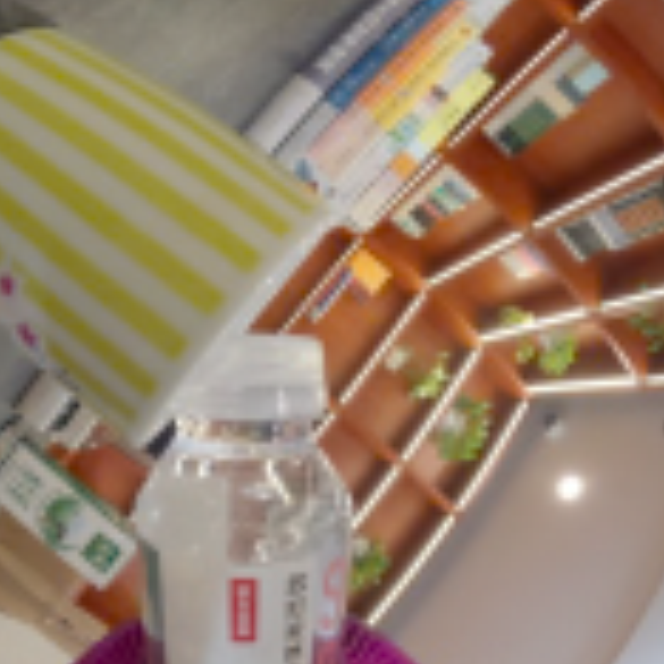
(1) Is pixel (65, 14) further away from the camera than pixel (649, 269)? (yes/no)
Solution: No.
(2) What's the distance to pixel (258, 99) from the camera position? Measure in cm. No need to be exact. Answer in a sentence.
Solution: The camera sees pixel (258, 99) at a depth of 30 cm.
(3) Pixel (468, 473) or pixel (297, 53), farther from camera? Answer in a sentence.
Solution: Of pixel (468, 473) and pixel (297, 53), the one with the larger depth is pixel (468, 473).
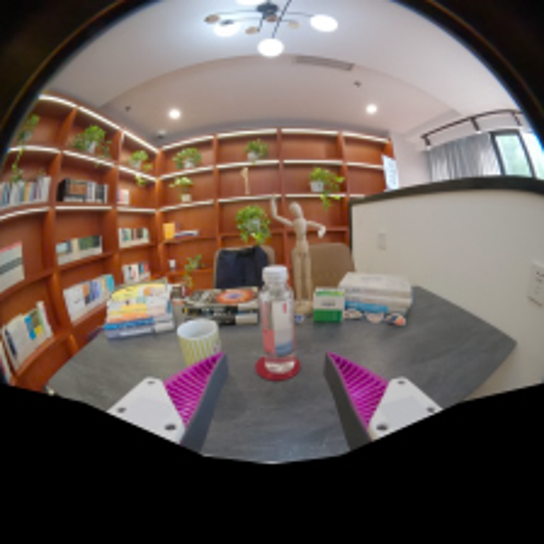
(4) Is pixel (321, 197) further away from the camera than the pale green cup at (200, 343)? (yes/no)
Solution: Yes.
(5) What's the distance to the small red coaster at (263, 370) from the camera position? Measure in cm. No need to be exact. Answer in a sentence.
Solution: The camera sees the small red coaster at (263, 370) at a depth of 37 cm.
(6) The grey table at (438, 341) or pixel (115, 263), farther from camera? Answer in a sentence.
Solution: Of the grey table at (438, 341) and pixel (115, 263), the one with the larger depth is pixel (115, 263).
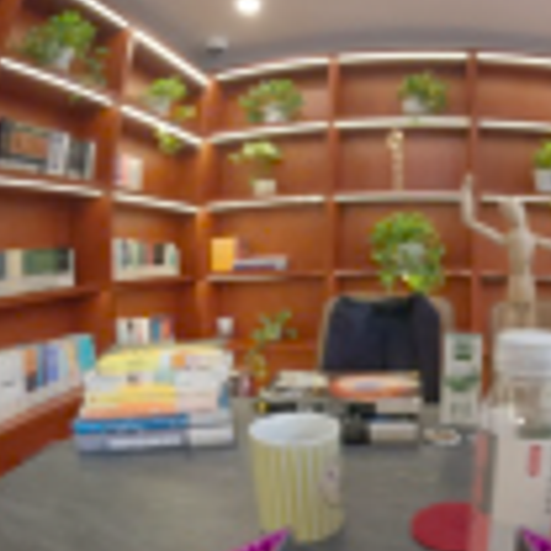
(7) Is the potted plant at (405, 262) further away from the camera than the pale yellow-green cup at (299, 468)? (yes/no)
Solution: Yes.
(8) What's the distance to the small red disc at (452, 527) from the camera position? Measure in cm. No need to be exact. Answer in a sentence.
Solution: The camera sees the small red disc at (452, 527) at a depth of 34 cm.
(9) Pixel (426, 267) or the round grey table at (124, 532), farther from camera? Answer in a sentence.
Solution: Of pixel (426, 267) and the round grey table at (124, 532), the one with the larger depth is pixel (426, 267).
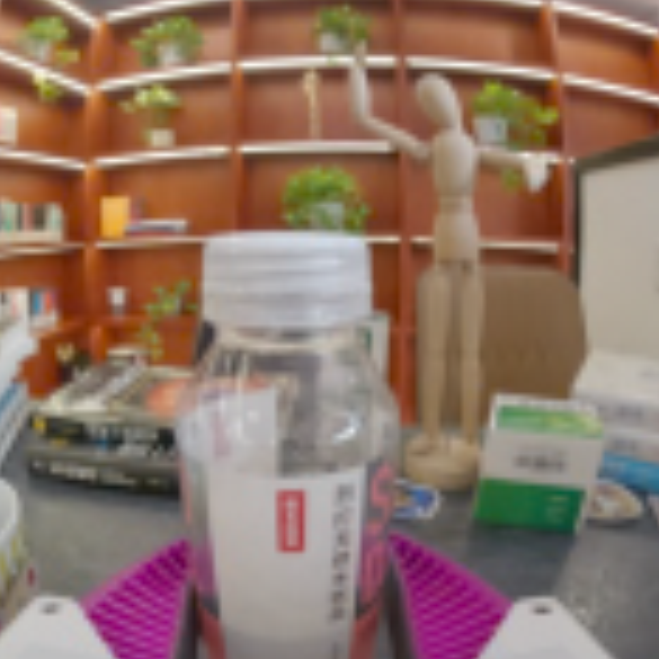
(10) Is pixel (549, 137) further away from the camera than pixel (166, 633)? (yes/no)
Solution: Yes.
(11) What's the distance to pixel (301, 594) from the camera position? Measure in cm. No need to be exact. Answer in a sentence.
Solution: The camera sees pixel (301, 594) at a depth of 9 cm.
